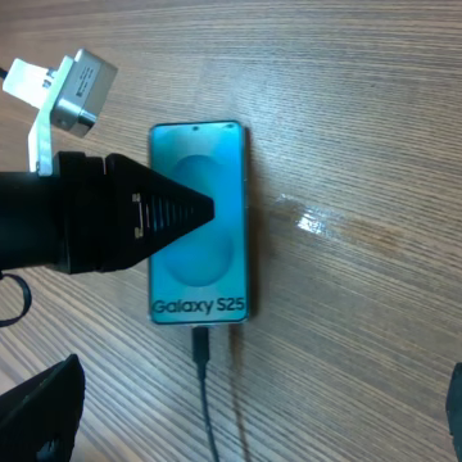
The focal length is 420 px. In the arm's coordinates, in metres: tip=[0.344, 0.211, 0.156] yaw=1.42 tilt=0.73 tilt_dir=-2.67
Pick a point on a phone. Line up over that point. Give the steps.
Phone: pixel (199, 277)
Where the gripper would land: (397, 328)
Offset right in the picture: about -0.123 m
Offset up in the picture: about 0.029 m
Picture right, in the arm's axes = (cos(yaw), sin(yaw)) = (cos(1.42), sin(1.42)) = (0.150, 0.989)
Picture up, in the arm's axes = (-sin(yaw), cos(yaw)) = (-0.989, 0.150)
Move = offset right * picture right + offset up * picture up = -0.123 * (0.150, 0.989) + 0.029 * (-0.989, 0.150) = (-0.047, -0.117) m
Target = tip + move = (0.344, 0.211) + (-0.047, -0.117) = (0.297, 0.094) m
Length of the move = sqrt((-0.047)^2 + (-0.117)^2) = 0.126 m
Lined up before moving (within 0.02 m)? 0.126 >= 0.02, so no
